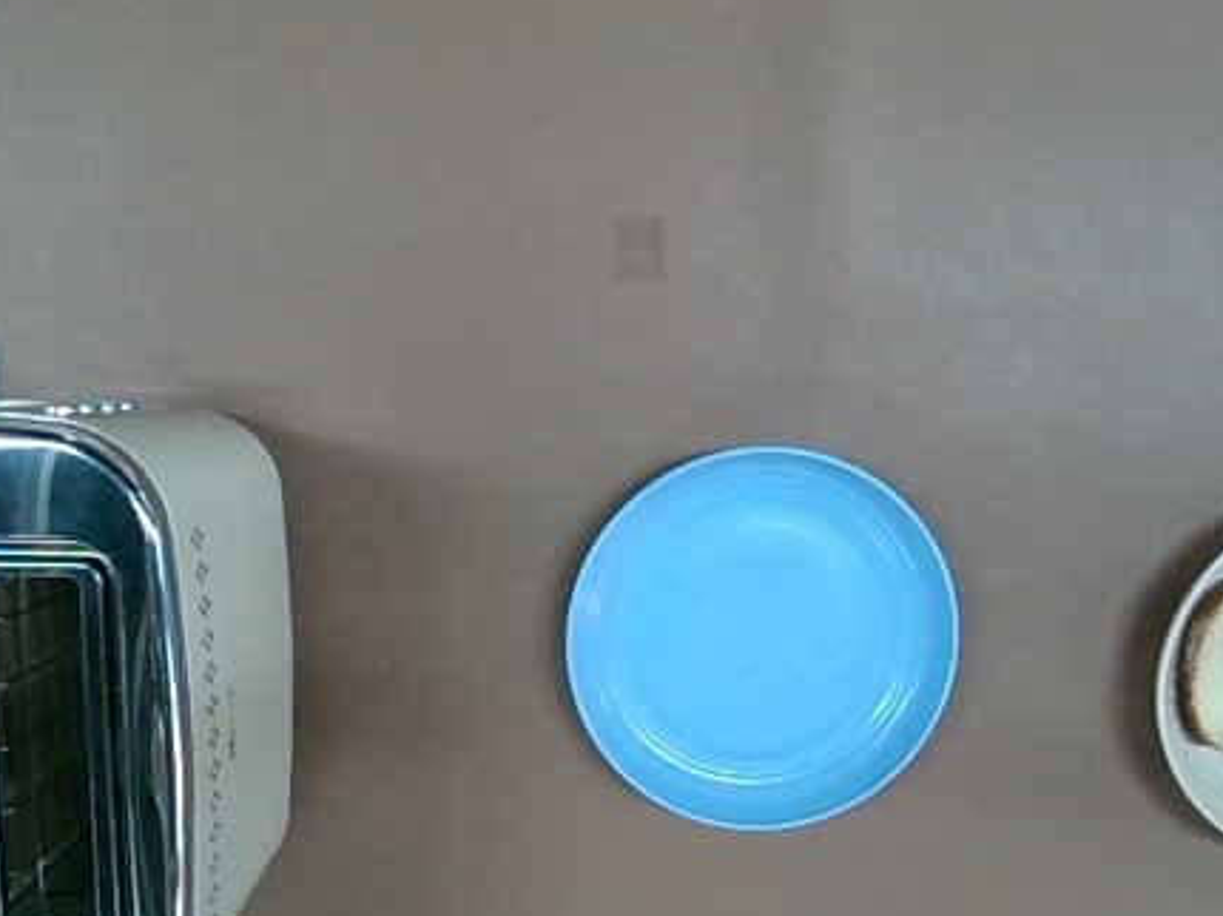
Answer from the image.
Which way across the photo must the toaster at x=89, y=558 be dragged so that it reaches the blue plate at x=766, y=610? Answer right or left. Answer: right
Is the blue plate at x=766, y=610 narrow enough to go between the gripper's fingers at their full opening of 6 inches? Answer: Nope.
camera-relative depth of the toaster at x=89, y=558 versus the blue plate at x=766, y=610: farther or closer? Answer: closer
